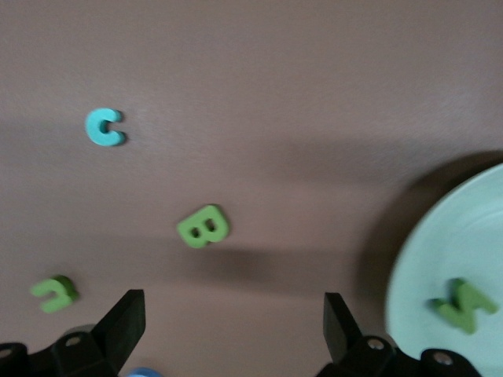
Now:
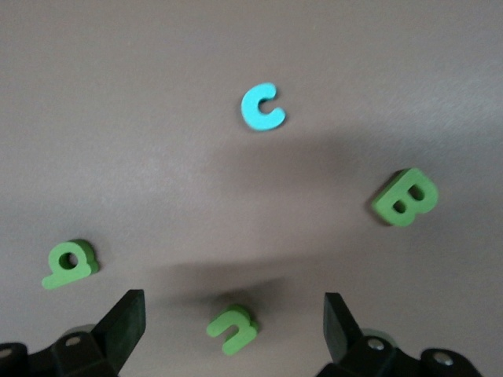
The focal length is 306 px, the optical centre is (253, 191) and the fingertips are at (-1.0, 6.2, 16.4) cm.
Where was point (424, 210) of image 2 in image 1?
[214, 240]
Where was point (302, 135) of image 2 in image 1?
[133, 157]
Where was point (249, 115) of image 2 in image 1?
[91, 132]
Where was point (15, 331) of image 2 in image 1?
out of view
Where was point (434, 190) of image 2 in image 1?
[224, 226]
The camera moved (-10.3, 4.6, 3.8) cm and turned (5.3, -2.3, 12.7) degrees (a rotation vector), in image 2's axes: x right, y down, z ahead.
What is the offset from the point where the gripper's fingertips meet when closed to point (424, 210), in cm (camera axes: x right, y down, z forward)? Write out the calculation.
In image 1: (214, 240)
Lens distortion: small
Without the rotation = (214, 240) rotated by (-5.3, 2.3, -12.7) degrees = (241, 275)
Shift in x = 241 - 424 = -183 px
Pixels from centre = 241 - 253 = -12 px
Depth = (focal length * move right - pixels from centre * move ahead) / shift = (306 * (-10.3) - (-12) * 3.8) / (-183) = (-3151.8 - (-45.6)) / (-183) = -3106.2 / (-183) = 17.0 cm
Right of the camera = (x - centre x) * depth / focal length = (424 - 253) * 17.0 / 306 = 9.5 cm
Down from the camera = (y - centre y) * depth / focal length = (210 - 191) * 17.0 / 306 = 1.1 cm
Offset = (right, down, depth) - fingertips = (9.5, 1.1, 17.0) - (-1.0, 6.2, 16.4) = (10.5, -5.1, 0.6) cm
Would the fingertips close on that exact spot? no
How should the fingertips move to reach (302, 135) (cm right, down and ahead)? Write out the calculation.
In image 1: (133, 157)
Lens distortion: small
Without the rotation = (133, 157) rotated by (-5.3, 2.3, -12.7) degrees = (146, 211)
Shift in x = 146 - 302 = -156 px
Pixels from centre = 146 - 253 = -107 px
Depth = (focal length * move right - pixels from centre * move ahead) / shift = (306 * (-10.3) - (-107) * 3.8) / (-156) = (-3151.8 - (-406.6)) / (-156) = -2745.2 / (-156) = 17.6 cm
Right of the camera = (x - centre x) * depth / focal length = (302 - 253) * 17.6 / 306 = 2.8 cm
Down from the camera = (y - centre y) * depth / focal length = (135 - 191) * 17.6 / 306 = -3.2 cm
Offset = (right, down, depth) - fingertips = (2.8, -3.2, 17.6) - (-1.0, 6.2, 16.4) = (3.8, -9.4, 1.2) cm
Would the fingertips close on that exact spot? no
